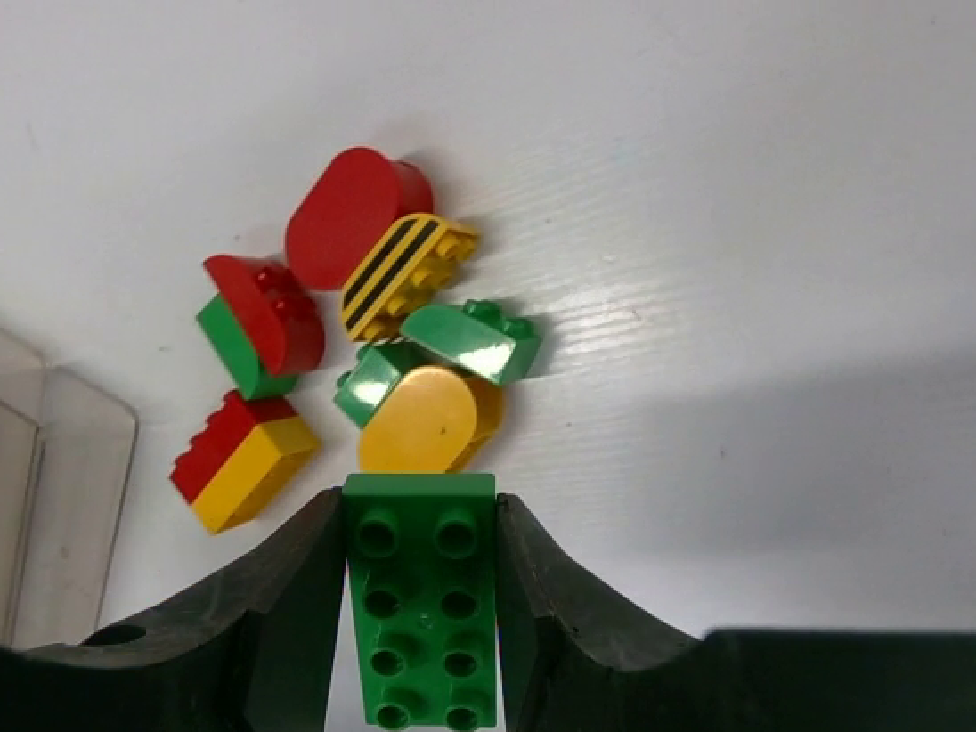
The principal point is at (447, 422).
**Question:** camera frame is x right, y down, z forward. where is the green wedge, in inches?
**Answer:** (0.4, -1.2, 10.5)

